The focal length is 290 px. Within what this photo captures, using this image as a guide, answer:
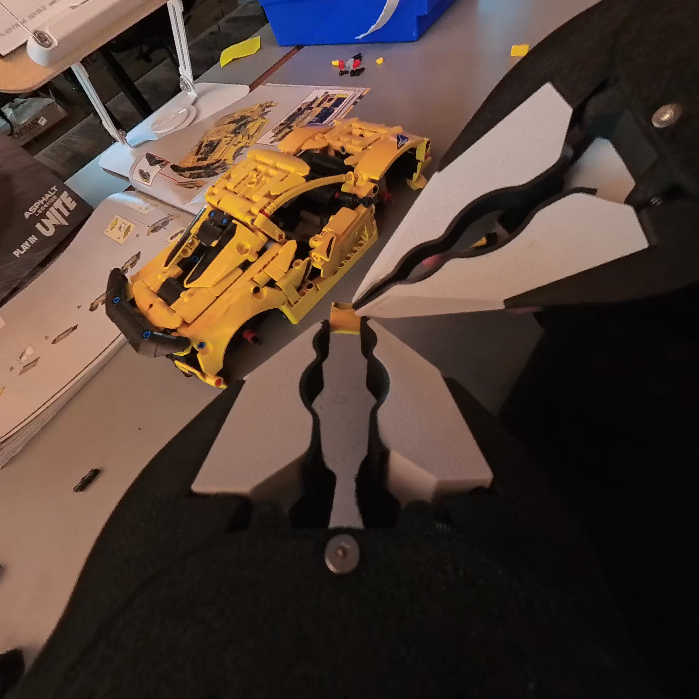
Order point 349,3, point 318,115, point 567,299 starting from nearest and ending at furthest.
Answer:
1. point 567,299
2. point 318,115
3. point 349,3

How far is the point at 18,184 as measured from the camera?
320mm

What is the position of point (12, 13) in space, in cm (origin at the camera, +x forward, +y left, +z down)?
(26.1, 29.9, -29.9)

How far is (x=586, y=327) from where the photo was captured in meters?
0.155

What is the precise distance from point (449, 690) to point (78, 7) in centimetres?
50.6

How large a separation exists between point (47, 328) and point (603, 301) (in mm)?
425

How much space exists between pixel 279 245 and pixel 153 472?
0.163 m

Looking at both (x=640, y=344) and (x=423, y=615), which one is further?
(x=640, y=344)

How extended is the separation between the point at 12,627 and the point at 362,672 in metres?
0.270

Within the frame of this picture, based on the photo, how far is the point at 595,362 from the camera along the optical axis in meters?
0.145

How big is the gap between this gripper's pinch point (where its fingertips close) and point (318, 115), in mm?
344

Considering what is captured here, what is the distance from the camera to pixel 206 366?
18.2cm

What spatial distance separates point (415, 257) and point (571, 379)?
9.9 cm

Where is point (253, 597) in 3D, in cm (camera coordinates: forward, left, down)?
(4.5, 1.5, 3.8)

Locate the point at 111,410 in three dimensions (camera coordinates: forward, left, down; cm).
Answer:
(22.9, 18.6, 4.8)

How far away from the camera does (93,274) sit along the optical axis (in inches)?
12.09

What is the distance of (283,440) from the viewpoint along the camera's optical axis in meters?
0.074

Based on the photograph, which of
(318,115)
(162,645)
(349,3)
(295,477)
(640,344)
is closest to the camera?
(162,645)

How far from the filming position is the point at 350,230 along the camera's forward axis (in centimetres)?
20.6

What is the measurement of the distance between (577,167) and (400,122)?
0.882 ft

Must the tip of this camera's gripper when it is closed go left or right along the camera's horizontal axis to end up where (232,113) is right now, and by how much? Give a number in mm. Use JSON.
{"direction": "left", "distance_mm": 162}

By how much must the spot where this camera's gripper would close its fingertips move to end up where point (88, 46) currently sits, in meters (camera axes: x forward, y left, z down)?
(0.141, 0.262, -0.289)

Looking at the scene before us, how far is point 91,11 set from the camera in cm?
27.7

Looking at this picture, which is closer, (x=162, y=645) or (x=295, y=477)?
(x=162, y=645)

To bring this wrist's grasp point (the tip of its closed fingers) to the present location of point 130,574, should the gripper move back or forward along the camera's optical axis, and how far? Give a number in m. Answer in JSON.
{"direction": "back", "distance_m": 0.102}

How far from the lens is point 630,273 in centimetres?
8.9
